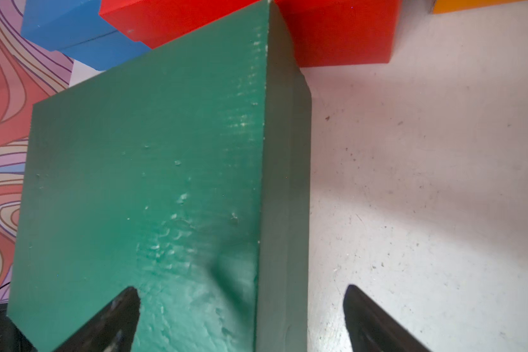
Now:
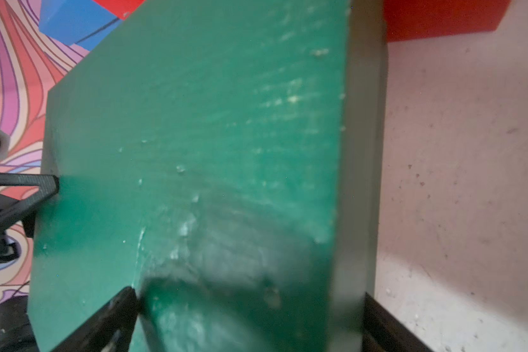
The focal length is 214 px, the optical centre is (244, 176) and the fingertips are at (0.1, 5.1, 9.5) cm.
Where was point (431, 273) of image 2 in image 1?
[362, 218]
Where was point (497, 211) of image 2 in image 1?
[395, 173]
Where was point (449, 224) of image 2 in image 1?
[370, 184]
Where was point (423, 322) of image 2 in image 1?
[359, 253]
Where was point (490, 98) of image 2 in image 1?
[389, 103]
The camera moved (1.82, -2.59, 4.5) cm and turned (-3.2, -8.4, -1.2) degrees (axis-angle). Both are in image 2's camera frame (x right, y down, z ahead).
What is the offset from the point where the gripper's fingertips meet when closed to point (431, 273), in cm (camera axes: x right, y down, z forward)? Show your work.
In image 1: (362, 218)
Lens distortion: small
Without the rotation = (362, 218) rotated by (3.2, 8.4, 1.2) degrees = (404, 212)
Shift in y = 212 - 273 = -61 px
Pixels from centre = 212 - 176 = 36 px
Depth = (focal length × move down - pixels from centre × move ahead) / shift = (214 × (-2.59) - 36 × 4.5) / (-61) = (-554.26 - 162) / (-61) = -716.26 / (-61) = 11.7 cm
Right of the camera ≈ 10.3 cm
Down from the camera ≈ 5.0 cm
Offset = (right, down, depth) - fingertips = (10.3, 5.0, 11.7) - (0.1, 5.1, 9.5) = (10.2, -0.1, 2.2) cm
Is that point where the fingertips would close? no
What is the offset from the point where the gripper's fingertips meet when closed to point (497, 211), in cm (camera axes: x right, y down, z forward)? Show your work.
In image 1: (395, 173)
Lens distortion: small
Without the rotation = (395, 173) rotated by (3.2, 8.4, 1.2) degrees = (448, 164)
Shift in x = 448 - 497 = -49 px
Pixels from centre = 448 - 244 = 204 px
Depth = (focal length × move right - pixels from centre × move ahead) / shift = (214 × 1.82 - 204 × 4.5) / (-49) = (389.48 - 918) / (-49) = -528.52 / (-49) = 10.8 cm
Right of the camera = (x - centre x) × depth / focal length = (497 - 244) × 10.8 / 214 = 12.8 cm
Down from the camera = (y - centre y) × depth / focal length = (211 - 176) × 10.8 / 214 = 1.8 cm
Offset = (right, down, depth) - fingertips = (12.8, 1.8, 10.8) - (0.1, 5.1, 9.5) = (12.7, -3.3, 1.3) cm
Is that point where the fingertips would close? no
